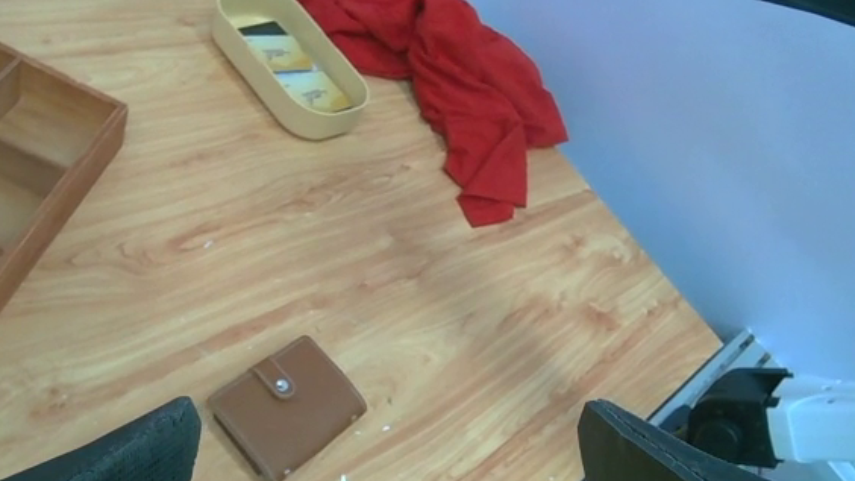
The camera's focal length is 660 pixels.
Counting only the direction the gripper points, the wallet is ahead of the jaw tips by 18.8 cm.
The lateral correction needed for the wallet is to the left.
